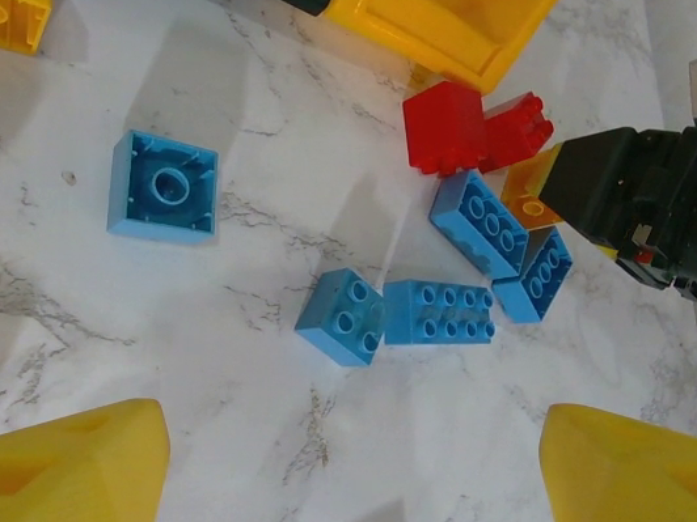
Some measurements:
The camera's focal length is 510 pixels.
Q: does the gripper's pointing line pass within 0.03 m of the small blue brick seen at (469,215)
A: Nope
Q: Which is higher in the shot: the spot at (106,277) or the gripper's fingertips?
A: The spot at (106,277)
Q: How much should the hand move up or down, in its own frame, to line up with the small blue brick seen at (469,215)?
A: Down by 0.041 m
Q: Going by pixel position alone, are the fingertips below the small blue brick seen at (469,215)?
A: Yep
